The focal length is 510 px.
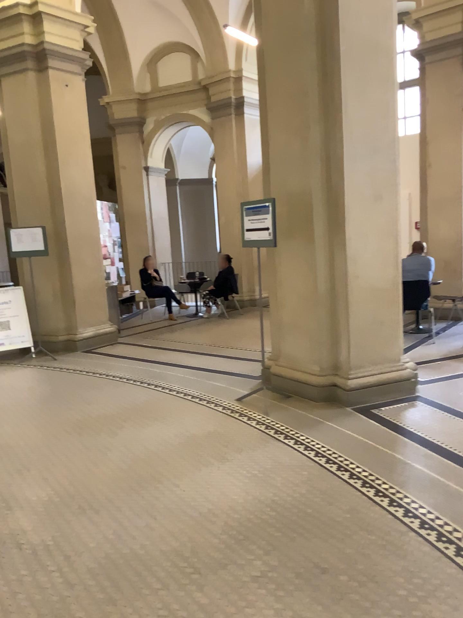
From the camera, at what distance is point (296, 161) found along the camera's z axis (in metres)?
4.45

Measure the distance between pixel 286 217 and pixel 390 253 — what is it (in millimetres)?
982

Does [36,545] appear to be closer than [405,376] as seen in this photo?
Yes

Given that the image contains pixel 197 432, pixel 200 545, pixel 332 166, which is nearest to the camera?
pixel 200 545

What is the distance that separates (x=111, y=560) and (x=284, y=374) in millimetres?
2632

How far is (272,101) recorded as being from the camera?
4613 millimetres

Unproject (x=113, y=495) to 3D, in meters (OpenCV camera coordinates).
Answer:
(-0.73, 1.14, 3.12)

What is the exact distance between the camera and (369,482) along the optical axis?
3061 millimetres

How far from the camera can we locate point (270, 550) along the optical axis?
247 centimetres

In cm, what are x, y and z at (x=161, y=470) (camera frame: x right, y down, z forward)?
(-47, 108, 340)

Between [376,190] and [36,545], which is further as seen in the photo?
[376,190]

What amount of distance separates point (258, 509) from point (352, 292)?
2179 millimetres

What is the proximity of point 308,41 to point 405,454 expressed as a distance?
3380 millimetres

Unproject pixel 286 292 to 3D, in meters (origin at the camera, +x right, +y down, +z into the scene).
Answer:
(0.49, -0.14, 4.61)

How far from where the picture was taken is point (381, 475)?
3.13 m

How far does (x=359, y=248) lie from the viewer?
4383 mm

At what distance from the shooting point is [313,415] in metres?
4.26

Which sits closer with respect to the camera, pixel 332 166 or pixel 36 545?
pixel 36 545

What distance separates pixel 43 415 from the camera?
15.2 ft

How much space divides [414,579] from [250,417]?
7.11ft

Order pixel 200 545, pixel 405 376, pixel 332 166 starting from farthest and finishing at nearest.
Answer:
pixel 405 376, pixel 332 166, pixel 200 545

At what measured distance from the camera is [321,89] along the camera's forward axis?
4309 mm

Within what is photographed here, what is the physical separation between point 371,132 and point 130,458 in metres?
3.23
